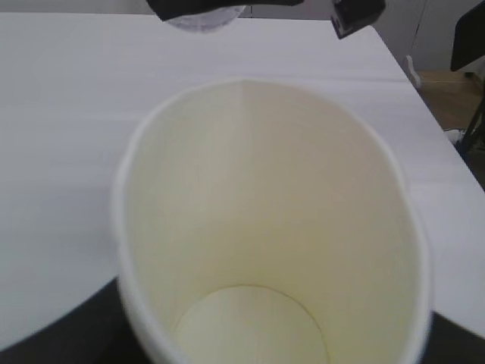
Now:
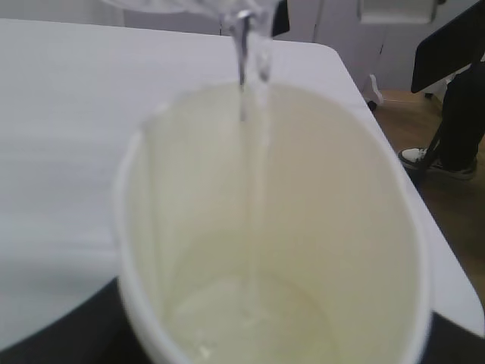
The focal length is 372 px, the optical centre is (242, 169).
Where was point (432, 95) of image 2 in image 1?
[472, 74]
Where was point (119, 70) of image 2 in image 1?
[164, 57]
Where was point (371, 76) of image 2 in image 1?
[408, 57]
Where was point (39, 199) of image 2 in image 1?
[107, 173]
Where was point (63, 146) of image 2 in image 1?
[122, 127]
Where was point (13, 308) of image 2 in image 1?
[96, 262]
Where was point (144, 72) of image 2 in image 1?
[187, 58]
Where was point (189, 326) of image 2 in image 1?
[253, 273]
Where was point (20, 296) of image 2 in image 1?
[100, 253]
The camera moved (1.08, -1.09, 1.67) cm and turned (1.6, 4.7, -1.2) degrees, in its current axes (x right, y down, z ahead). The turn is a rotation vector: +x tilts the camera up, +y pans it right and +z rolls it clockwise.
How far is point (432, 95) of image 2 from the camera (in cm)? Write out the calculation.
In image 1: (472, 74)
Lens distortion: small
With the camera's turn undone = (472, 74) rotated by (-1.6, -4.7, 1.2) degrees = (432, 93)
Disparity in y = 93 - 95 = -2 px, too small to triangulate
Depth ≈ 211.4 cm
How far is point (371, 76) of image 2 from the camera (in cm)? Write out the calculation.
In image 1: (408, 57)
Lens distortion: small
With the camera's turn undone = (408, 57) rotated by (-1.6, -4.7, 1.2) degrees = (374, 75)
Disparity in x = 374 - 371 = 3 px, too small to triangulate
Depth ≈ 187.1 cm
